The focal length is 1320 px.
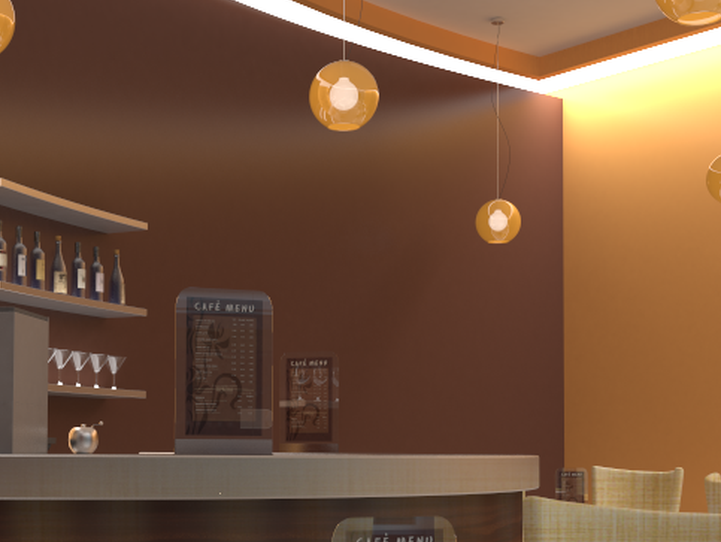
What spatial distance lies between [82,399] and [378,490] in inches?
147

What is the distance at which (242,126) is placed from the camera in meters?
8.03

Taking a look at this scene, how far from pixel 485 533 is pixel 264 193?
478cm

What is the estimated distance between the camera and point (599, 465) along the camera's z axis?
974cm

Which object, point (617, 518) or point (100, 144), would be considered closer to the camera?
point (617, 518)

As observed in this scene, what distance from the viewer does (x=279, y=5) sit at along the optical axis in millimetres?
8404

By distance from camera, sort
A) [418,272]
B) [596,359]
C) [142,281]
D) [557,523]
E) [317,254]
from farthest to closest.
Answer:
[596,359] → [418,272] → [317,254] → [142,281] → [557,523]

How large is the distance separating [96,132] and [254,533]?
4.22 metres

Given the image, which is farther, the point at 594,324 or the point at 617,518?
the point at 594,324

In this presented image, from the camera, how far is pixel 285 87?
839 centimetres

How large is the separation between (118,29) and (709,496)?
3844mm

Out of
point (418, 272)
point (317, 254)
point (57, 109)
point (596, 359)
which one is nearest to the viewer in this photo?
point (57, 109)

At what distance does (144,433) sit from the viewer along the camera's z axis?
707cm

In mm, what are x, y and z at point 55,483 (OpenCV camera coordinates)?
(-674, 468, 2871)

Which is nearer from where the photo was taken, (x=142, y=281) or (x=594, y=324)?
(x=142, y=281)

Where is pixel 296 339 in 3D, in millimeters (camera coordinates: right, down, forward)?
(-402, 430, 8252)

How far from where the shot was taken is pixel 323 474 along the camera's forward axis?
310 cm

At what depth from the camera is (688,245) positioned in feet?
30.7

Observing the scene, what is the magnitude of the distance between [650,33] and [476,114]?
1.30 meters

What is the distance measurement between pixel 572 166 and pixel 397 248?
1.90 meters

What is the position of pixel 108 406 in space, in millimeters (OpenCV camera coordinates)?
(-1317, 707, 6815)

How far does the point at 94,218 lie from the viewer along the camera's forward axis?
21.3 ft

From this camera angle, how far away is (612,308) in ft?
32.1
